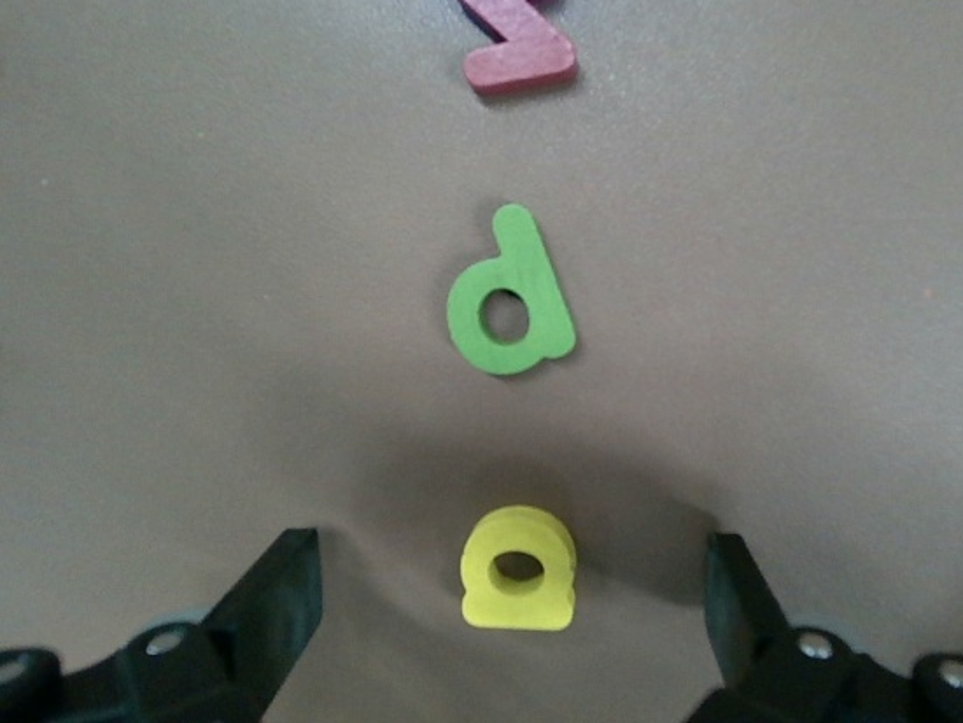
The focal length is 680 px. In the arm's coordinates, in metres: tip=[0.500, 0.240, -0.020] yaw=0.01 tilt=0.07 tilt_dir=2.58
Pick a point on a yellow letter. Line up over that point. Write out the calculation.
Yellow letter: at (519, 568)
Going straight down, the gripper lands at: (520, 552)
Offset right in the image: about 0.001 m
Offset up in the image: about 0.002 m
Image right, in the arm's axes = (cos(yaw), sin(yaw)) = (cos(0.01), sin(0.01)) = (1.000, 0.010)
Image up, in the arm's axes = (-sin(yaw), cos(yaw)) = (-0.010, 1.000)
Move = offset right * image right + offset up * image up = 0.001 * (1.000, 0.010) + 0.002 * (-0.010, 1.000) = (0.001, 0.002) m
New position = tip + move = (0.500, 0.240) + (0.001, 0.002) = (0.501, 0.242) m
Length of the move = sqrt(0.001^2 + 0.002^2) = 0.002 m
Lined up before moving (within 0.02 m)? 0.002 < 0.02, so yes
